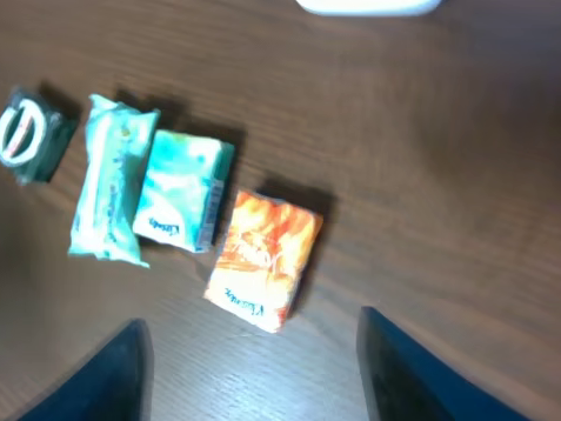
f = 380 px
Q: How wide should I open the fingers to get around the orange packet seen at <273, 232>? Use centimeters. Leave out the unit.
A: 5.1
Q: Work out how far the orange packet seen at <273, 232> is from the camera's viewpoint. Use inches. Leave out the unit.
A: 8.7
